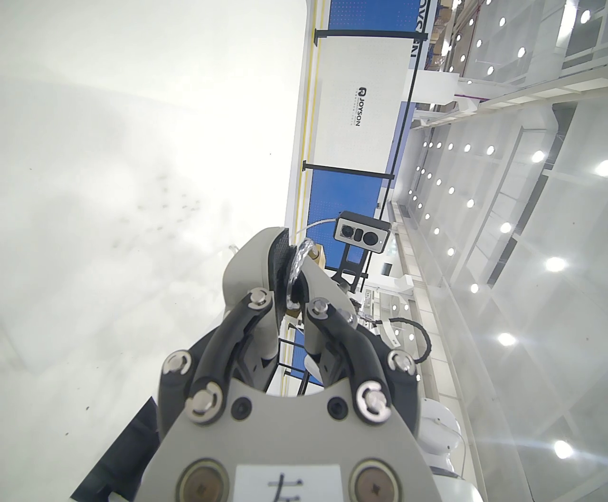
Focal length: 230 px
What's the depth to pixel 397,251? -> 666 centimetres
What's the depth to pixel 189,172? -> 27 centimetres
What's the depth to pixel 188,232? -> 30 centimetres
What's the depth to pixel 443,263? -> 592 centimetres
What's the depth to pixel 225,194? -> 36 centimetres
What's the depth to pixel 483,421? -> 392 centimetres
